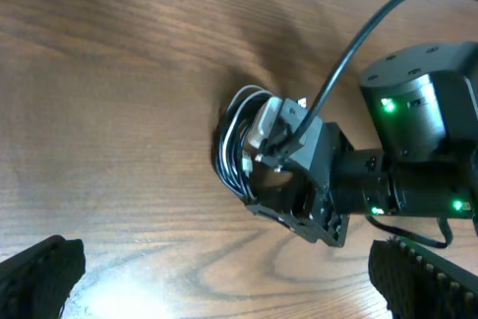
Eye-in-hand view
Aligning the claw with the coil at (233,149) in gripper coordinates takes 5 mm to the right and 79 mm down.
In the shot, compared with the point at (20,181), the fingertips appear lower.
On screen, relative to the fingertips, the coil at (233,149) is higher.
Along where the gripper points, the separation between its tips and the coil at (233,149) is 221 mm.
